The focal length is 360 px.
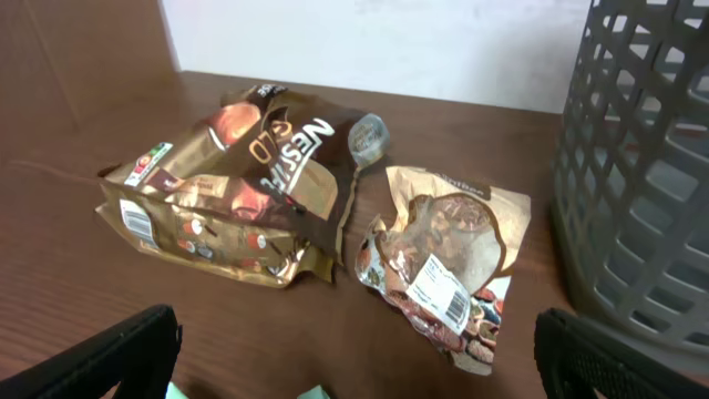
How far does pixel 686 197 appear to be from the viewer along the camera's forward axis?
0.595 ft

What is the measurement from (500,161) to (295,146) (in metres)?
0.257

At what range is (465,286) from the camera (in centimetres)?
28.4

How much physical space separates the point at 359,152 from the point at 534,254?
7.66 inches

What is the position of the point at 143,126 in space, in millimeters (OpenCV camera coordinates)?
(-310, -107, 519)

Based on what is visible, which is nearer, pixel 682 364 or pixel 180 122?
pixel 682 364

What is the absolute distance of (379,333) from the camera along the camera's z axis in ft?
0.871

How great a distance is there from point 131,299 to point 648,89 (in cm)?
37.3

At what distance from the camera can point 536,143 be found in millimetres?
479

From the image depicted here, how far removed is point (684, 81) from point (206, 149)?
1.042ft

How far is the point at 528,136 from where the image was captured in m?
0.493

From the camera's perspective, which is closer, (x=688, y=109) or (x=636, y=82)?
(x=688, y=109)

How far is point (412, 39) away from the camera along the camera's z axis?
54.8 centimetres

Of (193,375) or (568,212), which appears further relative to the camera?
(568,212)

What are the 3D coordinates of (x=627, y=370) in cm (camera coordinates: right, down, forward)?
(4.8, 3.0, 6.3)

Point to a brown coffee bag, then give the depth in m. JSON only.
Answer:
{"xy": [233, 188], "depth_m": 0.274}

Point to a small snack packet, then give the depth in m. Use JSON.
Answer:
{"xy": [442, 261], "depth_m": 0.286}

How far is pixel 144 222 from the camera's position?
0.299 metres

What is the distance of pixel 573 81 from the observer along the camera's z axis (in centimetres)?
31.9
